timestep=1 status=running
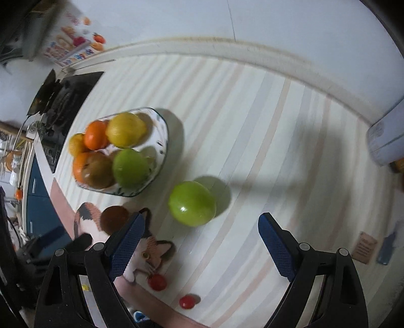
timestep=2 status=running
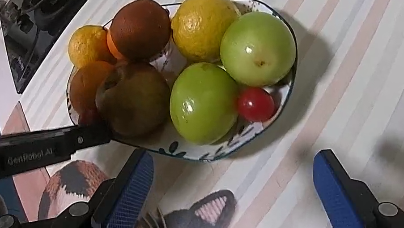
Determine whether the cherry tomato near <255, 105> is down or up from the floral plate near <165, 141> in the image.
up
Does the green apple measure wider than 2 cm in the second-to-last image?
Yes.
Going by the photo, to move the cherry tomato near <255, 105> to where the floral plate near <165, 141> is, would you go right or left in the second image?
left
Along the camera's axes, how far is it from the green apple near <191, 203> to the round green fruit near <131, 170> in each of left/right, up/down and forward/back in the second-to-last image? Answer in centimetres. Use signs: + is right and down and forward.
-8.9, -3.8, 3.1
